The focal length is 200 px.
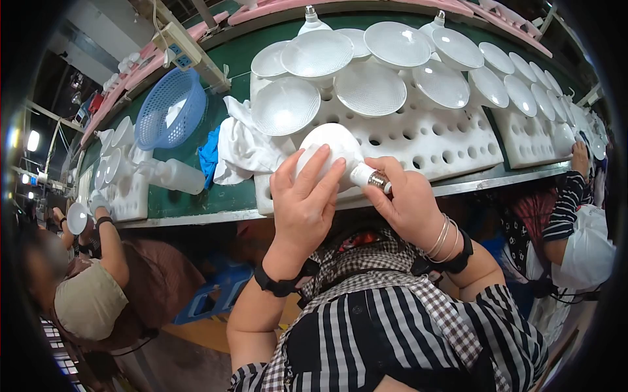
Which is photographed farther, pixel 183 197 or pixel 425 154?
pixel 183 197

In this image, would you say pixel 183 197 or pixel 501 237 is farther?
pixel 501 237

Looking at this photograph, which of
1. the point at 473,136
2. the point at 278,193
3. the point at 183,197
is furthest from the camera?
the point at 183,197

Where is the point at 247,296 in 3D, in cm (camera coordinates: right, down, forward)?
(-10.5, 16.1, 27.7)

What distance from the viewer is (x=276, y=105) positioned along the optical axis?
0.304 meters

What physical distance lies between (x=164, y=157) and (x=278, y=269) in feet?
1.645

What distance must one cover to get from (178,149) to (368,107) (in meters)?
0.506

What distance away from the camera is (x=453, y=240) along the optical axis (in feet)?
0.725

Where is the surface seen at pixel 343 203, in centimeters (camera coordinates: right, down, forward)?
(5.1, 1.4, 34.6)

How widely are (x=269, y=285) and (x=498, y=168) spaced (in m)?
0.536

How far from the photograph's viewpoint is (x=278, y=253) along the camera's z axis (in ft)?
0.881

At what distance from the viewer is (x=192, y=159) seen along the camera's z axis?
0.447 metres

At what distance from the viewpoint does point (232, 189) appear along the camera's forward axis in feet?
1.369

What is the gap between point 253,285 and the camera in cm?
28.5

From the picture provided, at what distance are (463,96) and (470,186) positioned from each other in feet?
0.632

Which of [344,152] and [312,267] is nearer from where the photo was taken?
[344,152]

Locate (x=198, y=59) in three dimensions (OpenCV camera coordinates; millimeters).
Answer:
(-261, -306, 319)

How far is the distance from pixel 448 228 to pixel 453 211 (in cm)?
90.3

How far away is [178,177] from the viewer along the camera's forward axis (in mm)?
350

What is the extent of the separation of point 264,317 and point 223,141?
32.6cm

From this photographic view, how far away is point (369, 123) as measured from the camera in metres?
0.359

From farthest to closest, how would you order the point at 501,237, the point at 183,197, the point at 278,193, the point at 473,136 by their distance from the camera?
the point at 501,237 → the point at 183,197 → the point at 473,136 → the point at 278,193

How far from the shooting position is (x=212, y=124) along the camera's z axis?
0.460m
